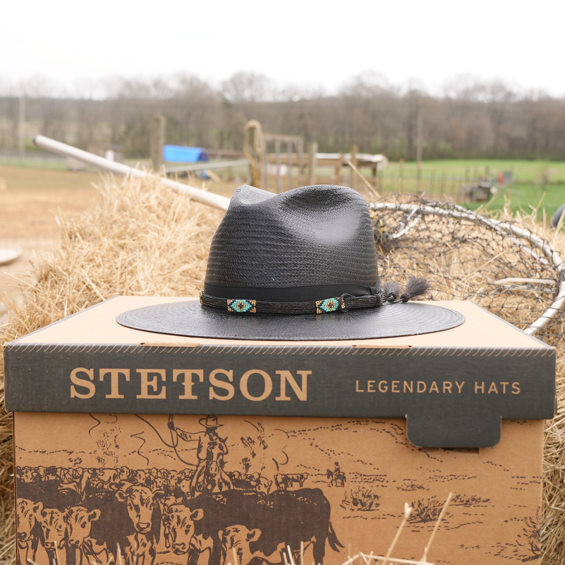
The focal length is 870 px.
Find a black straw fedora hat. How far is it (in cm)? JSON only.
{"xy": [295, 275], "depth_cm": 81.4}
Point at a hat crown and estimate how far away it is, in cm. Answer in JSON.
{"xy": [292, 240], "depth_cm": 81.7}
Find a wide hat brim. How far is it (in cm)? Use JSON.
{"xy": [291, 325], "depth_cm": 78.6}
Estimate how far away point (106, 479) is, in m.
0.740
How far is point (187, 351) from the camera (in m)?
0.728
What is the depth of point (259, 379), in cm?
73.0
